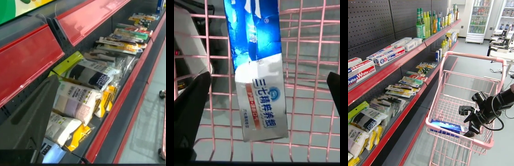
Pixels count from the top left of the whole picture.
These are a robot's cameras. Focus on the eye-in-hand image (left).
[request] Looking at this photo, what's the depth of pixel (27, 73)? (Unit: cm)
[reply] About 16.3 centimeters.
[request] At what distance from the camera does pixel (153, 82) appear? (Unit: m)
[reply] About 1.302 meters.
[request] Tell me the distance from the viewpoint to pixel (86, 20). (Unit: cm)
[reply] About 22.5 centimeters.
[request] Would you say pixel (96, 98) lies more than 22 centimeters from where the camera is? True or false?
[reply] True.
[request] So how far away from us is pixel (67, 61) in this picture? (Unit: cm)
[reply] About 69.0 centimeters.
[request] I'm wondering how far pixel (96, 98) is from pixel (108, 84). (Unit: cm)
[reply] About 9.1 centimeters.
